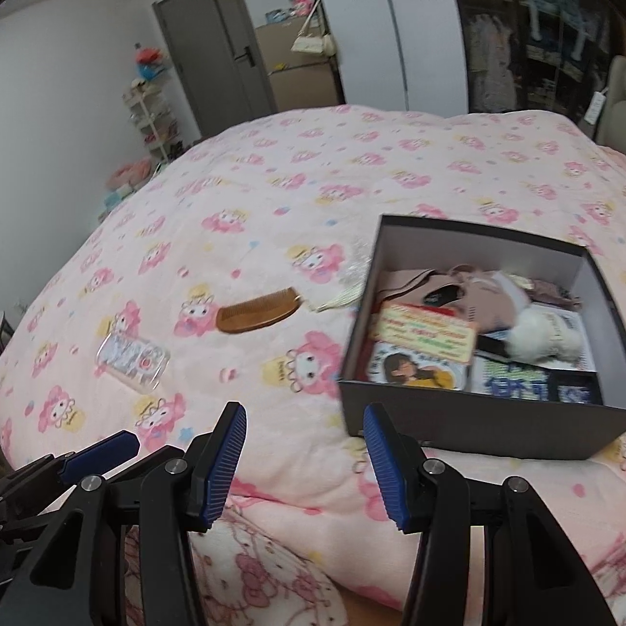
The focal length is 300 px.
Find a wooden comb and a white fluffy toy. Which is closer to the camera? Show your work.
Wooden comb: at (258, 315), depth ≈ 40.4 cm
White fluffy toy: at (545, 335), depth ≈ 22.6 cm
Depths: 22.6 < 40.4
Closer: white fluffy toy
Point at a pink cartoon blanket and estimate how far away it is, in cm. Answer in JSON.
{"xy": [356, 160], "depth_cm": 65.8}
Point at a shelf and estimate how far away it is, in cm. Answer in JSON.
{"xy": [154, 117], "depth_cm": 170.0}
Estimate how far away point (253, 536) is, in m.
0.205
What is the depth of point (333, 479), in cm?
24.4
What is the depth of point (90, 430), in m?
0.321
